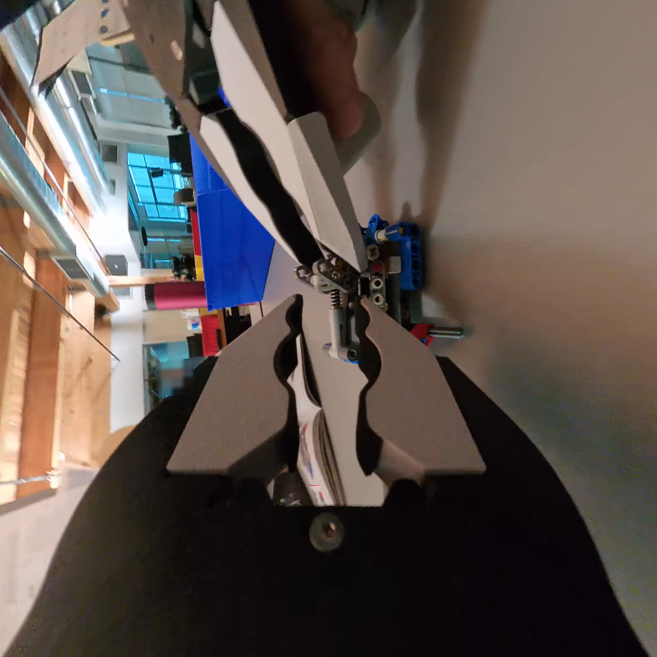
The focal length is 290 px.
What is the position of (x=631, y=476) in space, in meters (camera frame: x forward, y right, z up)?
(0.079, 0.083, -0.040)

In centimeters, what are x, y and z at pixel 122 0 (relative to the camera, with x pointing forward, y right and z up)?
(13.2, -9.2, 14.6)

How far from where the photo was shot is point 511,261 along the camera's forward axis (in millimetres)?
106

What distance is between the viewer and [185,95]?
139 millimetres

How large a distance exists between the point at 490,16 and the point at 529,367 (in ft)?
0.414

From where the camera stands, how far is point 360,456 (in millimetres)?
80

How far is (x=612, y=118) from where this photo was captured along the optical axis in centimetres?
7.7

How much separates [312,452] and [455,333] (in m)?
0.223

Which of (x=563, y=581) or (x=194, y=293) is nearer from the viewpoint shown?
(x=563, y=581)

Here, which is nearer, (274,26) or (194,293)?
(274,26)

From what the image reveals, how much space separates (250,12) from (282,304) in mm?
92

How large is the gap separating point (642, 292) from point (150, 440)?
0.127m

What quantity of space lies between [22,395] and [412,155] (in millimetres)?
6107

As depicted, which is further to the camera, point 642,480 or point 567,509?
point 642,480

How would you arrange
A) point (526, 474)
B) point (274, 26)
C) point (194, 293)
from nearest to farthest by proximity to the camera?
point (526, 474), point (274, 26), point (194, 293)

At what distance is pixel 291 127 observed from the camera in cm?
10.4

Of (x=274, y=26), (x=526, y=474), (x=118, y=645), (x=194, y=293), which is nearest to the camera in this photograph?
(x=118, y=645)

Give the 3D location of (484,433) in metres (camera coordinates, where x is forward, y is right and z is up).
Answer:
(0.071, 0.038, -0.026)

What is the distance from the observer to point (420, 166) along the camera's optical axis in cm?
14.5

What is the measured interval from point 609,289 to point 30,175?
5.198m

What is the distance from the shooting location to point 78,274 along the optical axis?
16.273ft

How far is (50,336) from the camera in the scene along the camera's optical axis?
182.60 inches

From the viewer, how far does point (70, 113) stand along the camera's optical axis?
4863 mm
